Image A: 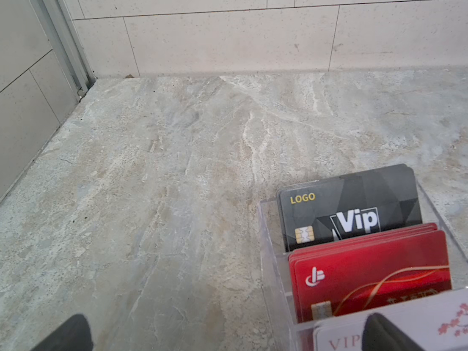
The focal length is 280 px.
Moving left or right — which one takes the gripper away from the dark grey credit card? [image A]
Left
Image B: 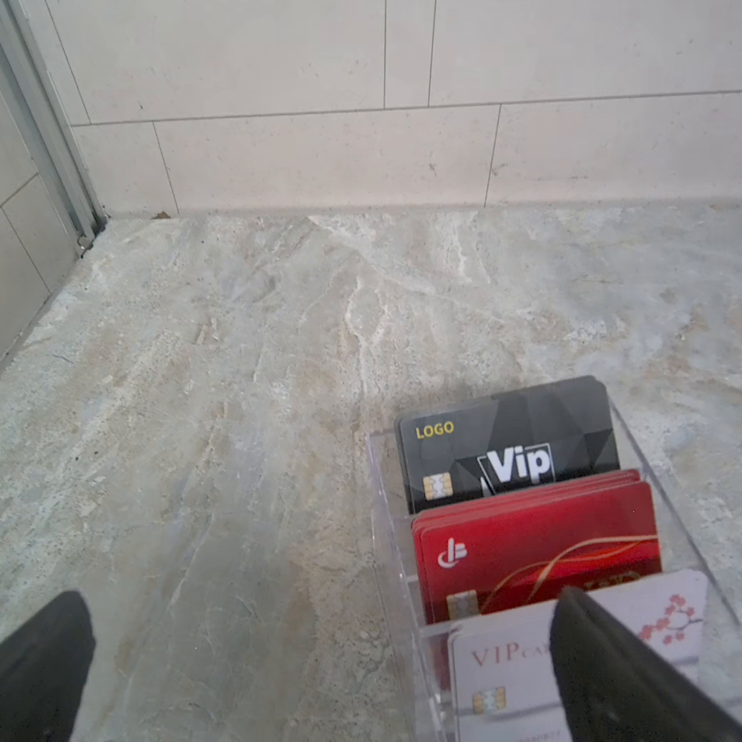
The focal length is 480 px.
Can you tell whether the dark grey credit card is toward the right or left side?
Right
